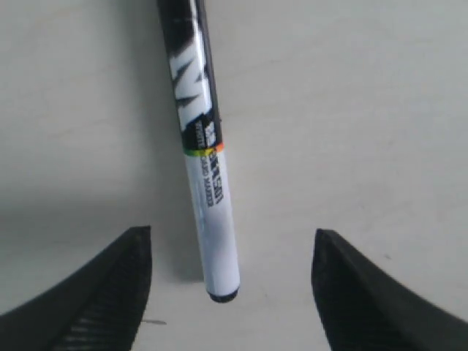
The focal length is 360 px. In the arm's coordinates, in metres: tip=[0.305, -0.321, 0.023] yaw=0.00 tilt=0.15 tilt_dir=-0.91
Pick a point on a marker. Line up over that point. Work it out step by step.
Marker: at (210, 205)
Spot straight below the gripper: (231, 216)
Offset right in the picture ~ -0.008 m
Offset up in the picture ~ 0.006 m
Picture right, in the arm's axes = (cos(yaw), sin(yaw)) = (cos(0.00), sin(0.00)) = (1.000, 0.000)
Picture up, in the arm's axes = (-sin(yaw), cos(yaw)) = (0.000, 1.000)
Move = offset right * picture right + offset up * picture up = -0.008 * (1.000, 0.000) + 0.006 * (0.000, 1.000) = (-0.008, 0.006) m
New position = tip + move = (0.305, -0.321) + (-0.008, 0.006) = (0.297, -0.315) m
Distance to move = sqrt((-0.008)**2 + 0.006**2) = 0.010 m
Lined up to begin with (within 0.02 m)? 0.010 < 0.02, so yes
